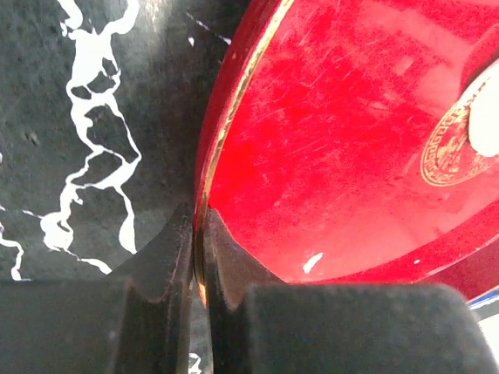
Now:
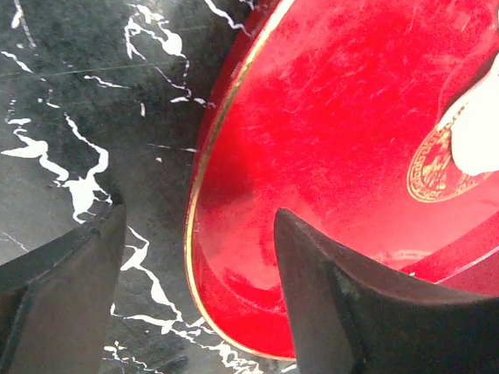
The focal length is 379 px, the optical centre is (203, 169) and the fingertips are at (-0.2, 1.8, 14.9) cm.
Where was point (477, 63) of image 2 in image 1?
out of view
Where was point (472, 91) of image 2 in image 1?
[496, 65]
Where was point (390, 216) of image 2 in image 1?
[399, 202]
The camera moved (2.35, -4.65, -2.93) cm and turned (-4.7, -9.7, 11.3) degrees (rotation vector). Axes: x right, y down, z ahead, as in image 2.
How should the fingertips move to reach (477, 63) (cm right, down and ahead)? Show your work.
Match in image 1: out of view, so can't triangulate
Estimated depth ≈ 14.9 cm
Right of the camera ≈ 11.0 cm
Down from the camera ≈ -4.2 cm
Offset = (right, down, depth) - fingertips = (11.0, -4.2, 14.9) - (-0.2, 1.8, 14.9) = (11.2, -6.0, 0.0) cm
Between the fingers? no
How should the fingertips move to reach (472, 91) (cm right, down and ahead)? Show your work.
Match in image 1: (496, 65)
Lens distortion: small
Without the rotation = (496, 65) rotated by (4.7, 9.7, -11.3) degrees = (592, -65)
Parallax in y = -65 - 91 = -156 px
Pixels from centre = -65 - 169 = -234 px
Depth = (focal length · move down - pixels from centre · move ahead) / parallax = (379 · (-4.65) - (-234) · (-2.93)) / (-156) = (-1762.35 - 685.62) / (-156) = -2447.97 / (-156) = 15.7 cm
Right of the camera ≈ 11.3 cm
Down from the camera ≈ -3.3 cm
Offset = (right, down, depth) - fingertips = (11.3, -3.3, 15.7) - (-0.2, 1.8, 14.9) = (11.5, -5.1, 0.8) cm
Between the fingers? no
